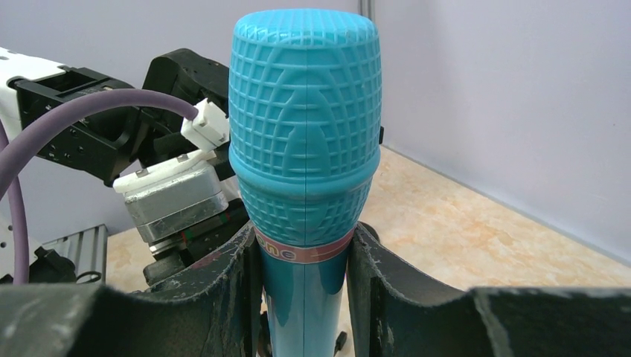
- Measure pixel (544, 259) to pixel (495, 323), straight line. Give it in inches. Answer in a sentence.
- The 3D distance between pixel (544, 259) and pixel (495, 323) comes to 22.9 in.
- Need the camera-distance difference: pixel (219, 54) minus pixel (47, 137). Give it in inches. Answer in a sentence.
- The depth gap between pixel (47, 137) and the farther pixel (219, 54) is 22.6 in.
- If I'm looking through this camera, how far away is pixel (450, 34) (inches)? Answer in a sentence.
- Pixel (450, 34) is at a depth of 25.1 in.
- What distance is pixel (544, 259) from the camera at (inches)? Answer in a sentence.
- Seen from the camera, pixel (544, 259) lies at a depth of 19.5 in.
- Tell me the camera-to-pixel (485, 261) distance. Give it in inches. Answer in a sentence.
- The depth of pixel (485, 261) is 19.9 in.
